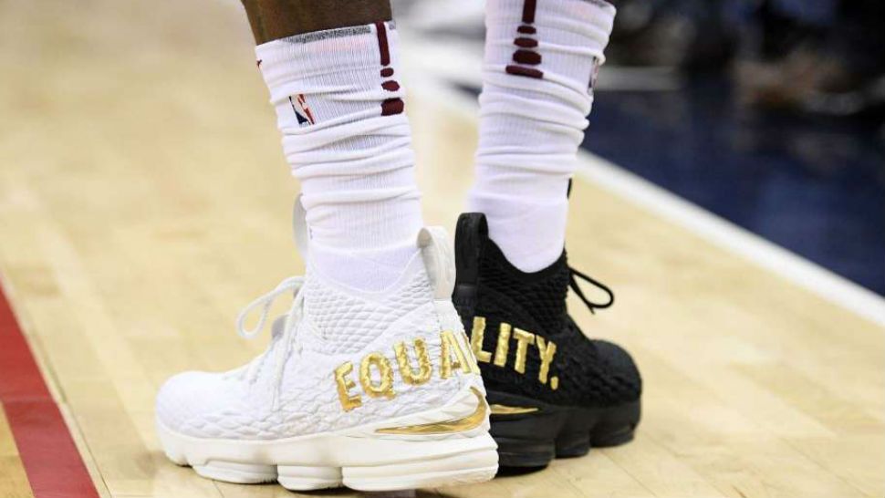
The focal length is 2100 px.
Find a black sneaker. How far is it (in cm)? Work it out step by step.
Location: (540, 357)
Edges: (460, 218), (597, 446)
Apparent size = √((597 - 460)² + (446 - 218)²) = 266 px
Actual size ≈ 25.1 cm
Distance = focal length × actual size / apparent size = 2100 × 25.1 / 266 = 198.2 cm
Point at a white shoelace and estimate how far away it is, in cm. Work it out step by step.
Location: (275, 341)
Edges: (273, 407), (286, 278)
Apparent size = √((286 - 273)² + (407 - 278)²) = 130 px
Actual size ≈ 11.9 cm
Distance = focal length × actual size / apparent size = 2100 × 11.9 / 130 = 192.2 cm
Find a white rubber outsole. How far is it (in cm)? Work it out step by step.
Location: (343, 458)
Edges: (171, 458), (496, 455)
Apparent size = √((496 - 171)² + (458 - 455)²) = 325 px
Actual size ≈ 28.7 cm
Distance = focal length × actual size / apparent size = 2100 × 28.7 / 325 = 185.4 cm
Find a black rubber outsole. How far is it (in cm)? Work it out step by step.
Location: (555, 430)
Edges: (491, 431), (637, 424)
Apparent size = √((637 - 491)² + (431 - 424)²) = 146 px
Actual size ≈ 13.9 cm
Distance = focal length × actual size / apparent size = 2100 × 13.9 / 146 = 199.9 cm
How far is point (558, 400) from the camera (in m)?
1.993
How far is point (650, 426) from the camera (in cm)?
217.6
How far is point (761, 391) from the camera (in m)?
2.337
